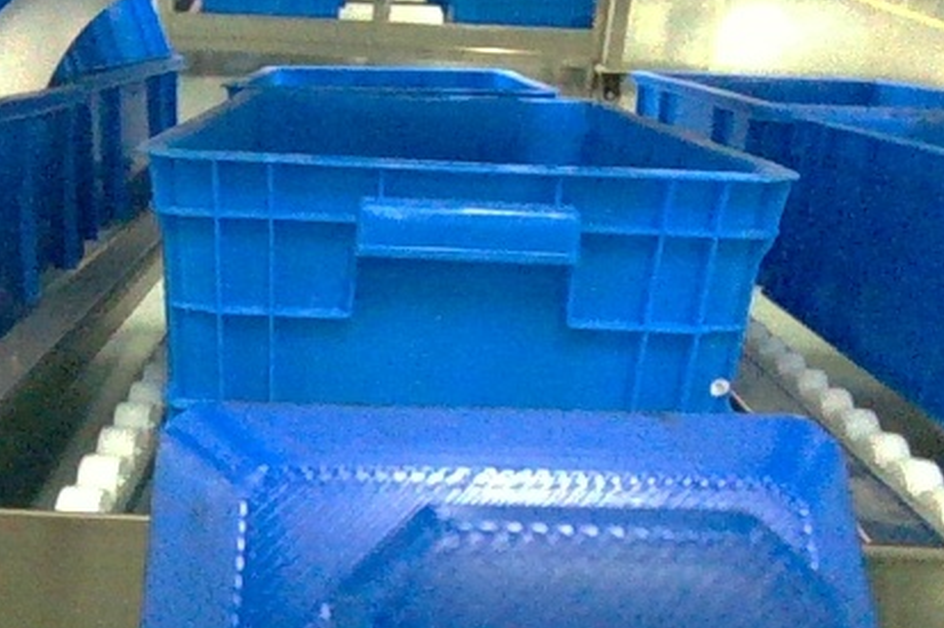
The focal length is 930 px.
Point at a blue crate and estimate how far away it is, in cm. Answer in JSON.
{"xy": [371, 245], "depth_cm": 43.1}
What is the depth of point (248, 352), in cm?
46.9
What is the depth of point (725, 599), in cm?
6.8
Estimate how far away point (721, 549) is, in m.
0.070
